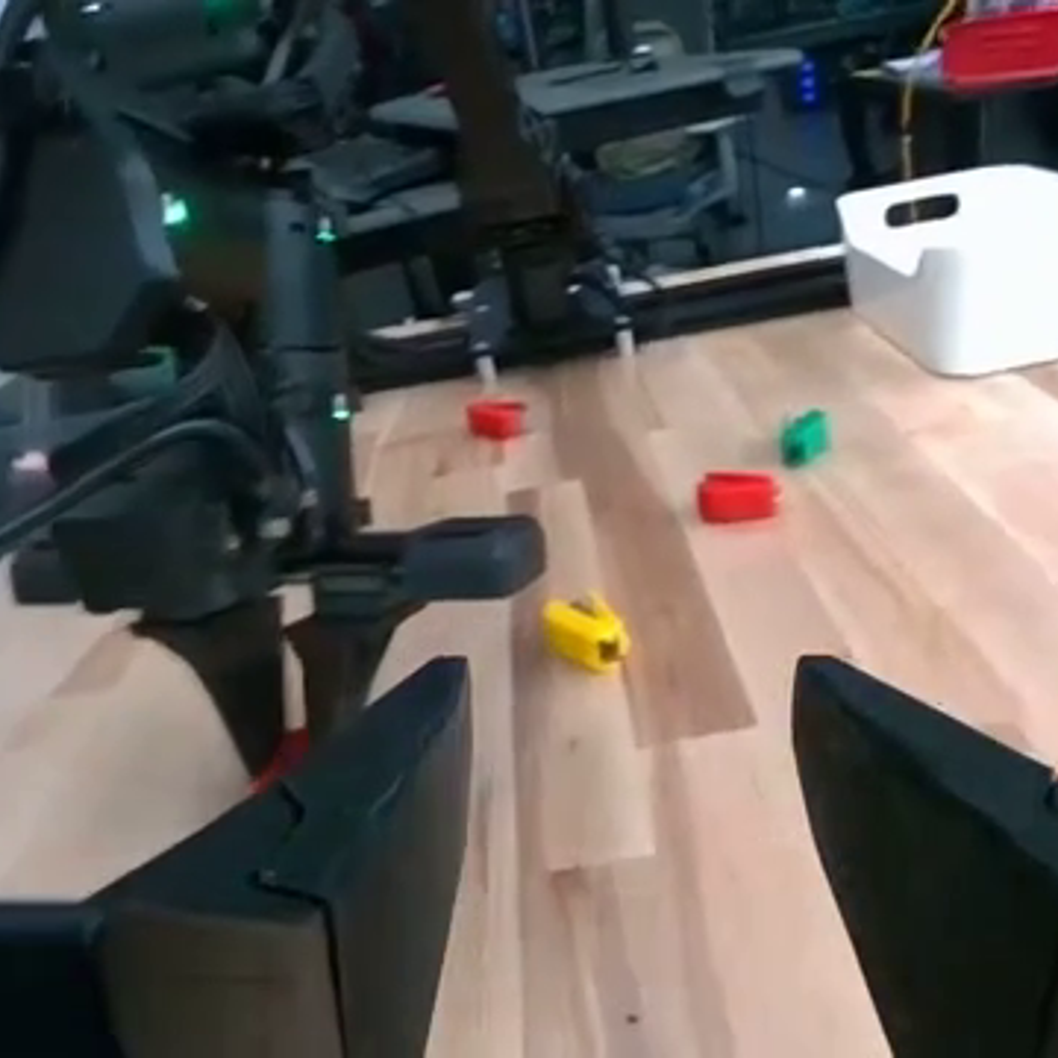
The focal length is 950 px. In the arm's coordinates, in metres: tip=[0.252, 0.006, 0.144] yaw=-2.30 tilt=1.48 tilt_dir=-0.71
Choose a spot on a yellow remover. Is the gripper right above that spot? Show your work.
Yellow remover: at (586, 630)
Spot straight below the gripper: below the picture
Error right in the picture ≈ -0.024 m
Error up in the picture ≈ 0.234 m
Picture right, in the arm's axes = (cos(yaw), sin(yaw)) = (cos(-2.30), sin(-2.30)) = (-0.666, -0.746)
Picture up, in the arm's axes = (-sin(yaw), cos(yaw)) = (0.746, -0.666)
Move = error right × picture right + error up × picture up = -0.024 × (-0.666, -0.746) + 0.234 × (0.746, -0.666) = (0.191, -0.138) m
Target = tip + move = (0.252, 0.006) + (0.191, -0.138) = (0.443, -0.132) m
Length of the move = √(0.191² + (-0.138)²) = 0.236 m
Lined up (within 0.02 m)? 0.236 ≥ 0.02, so no
